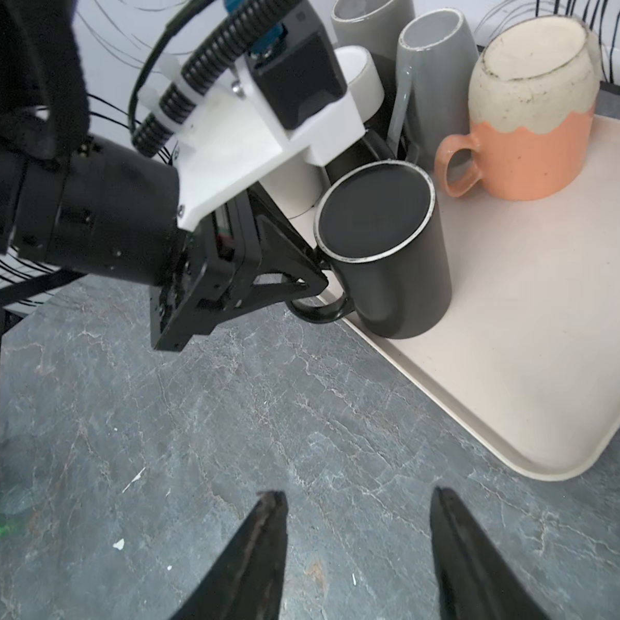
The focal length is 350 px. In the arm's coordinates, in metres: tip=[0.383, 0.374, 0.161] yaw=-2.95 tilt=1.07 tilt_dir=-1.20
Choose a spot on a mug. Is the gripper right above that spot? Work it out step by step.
Mug: at (539, 67)
Where the gripper would land: (430, 529)
Offset right in the picture ≈ 0.117 m
Offset up in the picture ≈ 0.239 m
Picture right, in the arm's axes = (cos(yaw), sin(yaw)) = (cos(-2.95), sin(-2.95)) = (-0.982, -0.190)
Picture up, in the arm's axes = (-sin(yaw), cos(yaw)) = (0.190, -0.982)
Move = offset right * picture right + offset up * picture up = 0.117 * (-0.982, -0.190) + 0.239 * (0.190, -0.982) = (-0.069, -0.257) m
New position = tip + move = (0.383, 0.374) + (-0.069, -0.257) = (0.314, 0.117) m
Distance to move = sqrt((-0.069)^2 + (-0.257)^2) = 0.266 m
Lined up (within 0.02 m)? 0.266 >= 0.02, so no
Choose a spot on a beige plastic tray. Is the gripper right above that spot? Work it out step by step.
Beige plastic tray: at (587, 272)
Where the gripper would land: (430, 529)
Offset right in the picture ≈ 0.133 m
Offset up in the picture ≈ 0.146 m
Picture right, in the arm's axes = (cos(yaw), sin(yaw)) = (cos(-2.95), sin(-2.95)) = (-0.982, -0.190)
Picture up, in the arm's axes = (-sin(yaw), cos(yaw)) = (0.190, -0.982)
Move = offset right * picture right + offset up * picture up = 0.133 * (-0.982, -0.190) + 0.146 * (0.190, -0.982) = (-0.103, -0.169) m
New position = tip + move = (0.383, 0.374) + (-0.103, -0.169) = (0.280, 0.205) m
Distance to move = sqrt((-0.103)^2 + (-0.169)^2) = 0.198 m
Lined up (within 0.02 m)? 0.198 >= 0.02, so no
